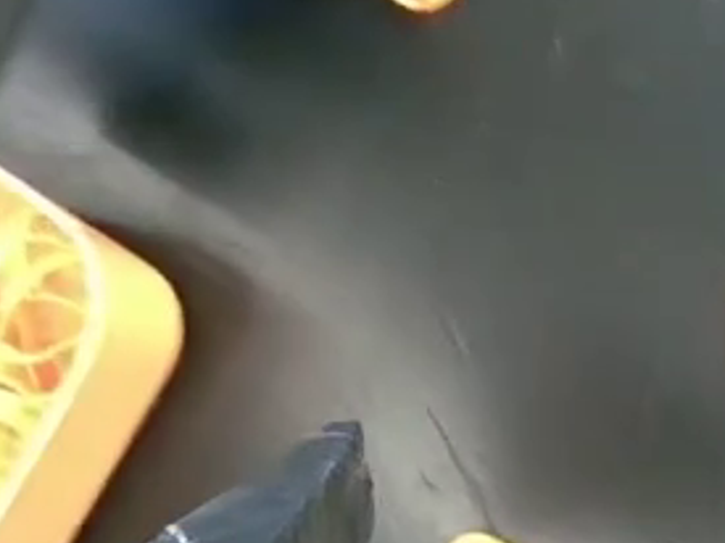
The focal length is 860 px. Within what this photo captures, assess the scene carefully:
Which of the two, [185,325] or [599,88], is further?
[185,325]

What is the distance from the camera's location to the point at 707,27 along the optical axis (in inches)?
10.05

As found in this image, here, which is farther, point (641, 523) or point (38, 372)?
point (38, 372)

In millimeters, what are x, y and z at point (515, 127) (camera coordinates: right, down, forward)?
(49, -46, 271)

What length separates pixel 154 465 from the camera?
0.293 metres

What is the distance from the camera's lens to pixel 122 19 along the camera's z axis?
32.6cm

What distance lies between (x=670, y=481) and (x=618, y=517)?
1.9cm

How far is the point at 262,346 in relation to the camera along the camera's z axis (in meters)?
0.287

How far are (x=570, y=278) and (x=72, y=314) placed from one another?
15.9cm

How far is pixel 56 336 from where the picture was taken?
0.289 m

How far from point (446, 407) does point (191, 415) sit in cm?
8.7

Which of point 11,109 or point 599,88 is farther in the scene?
point 11,109

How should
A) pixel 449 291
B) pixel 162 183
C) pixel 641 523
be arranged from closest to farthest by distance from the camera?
pixel 641 523 → pixel 449 291 → pixel 162 183

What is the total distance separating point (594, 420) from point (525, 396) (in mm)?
22

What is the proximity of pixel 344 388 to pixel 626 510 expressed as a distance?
3.77 inches

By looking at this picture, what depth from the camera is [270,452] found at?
0.280m

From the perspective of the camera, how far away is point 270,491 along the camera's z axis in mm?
83

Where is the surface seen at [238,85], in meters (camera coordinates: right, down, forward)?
(-0.041, -0.063, 0.306)

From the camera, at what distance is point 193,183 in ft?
1.002

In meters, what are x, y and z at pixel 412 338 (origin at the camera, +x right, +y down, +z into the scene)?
(0.017, 0.021, 0.271)

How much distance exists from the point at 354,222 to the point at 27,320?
0.109m

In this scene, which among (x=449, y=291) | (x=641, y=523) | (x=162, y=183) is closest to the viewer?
(x=641, y=523)

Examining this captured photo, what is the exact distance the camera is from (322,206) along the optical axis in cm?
28.8
